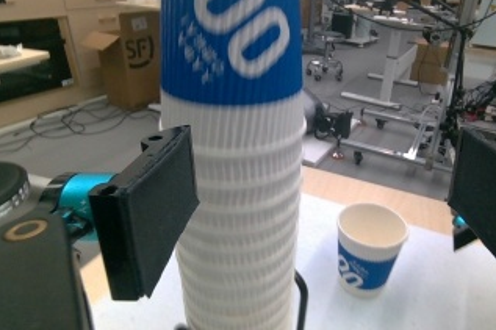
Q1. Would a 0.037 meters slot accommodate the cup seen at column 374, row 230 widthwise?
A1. no

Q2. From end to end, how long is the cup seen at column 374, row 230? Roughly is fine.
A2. 0.1 meters

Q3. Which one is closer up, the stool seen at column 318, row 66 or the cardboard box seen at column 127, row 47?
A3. the cardboard box

